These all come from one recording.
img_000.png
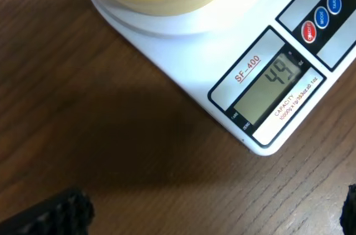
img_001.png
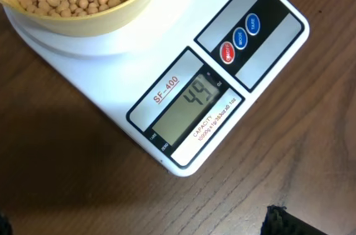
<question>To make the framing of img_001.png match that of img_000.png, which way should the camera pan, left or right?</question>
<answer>left</answer>
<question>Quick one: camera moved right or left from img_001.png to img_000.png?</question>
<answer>left</answer>
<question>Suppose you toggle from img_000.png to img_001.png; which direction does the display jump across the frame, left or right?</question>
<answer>left</answer>
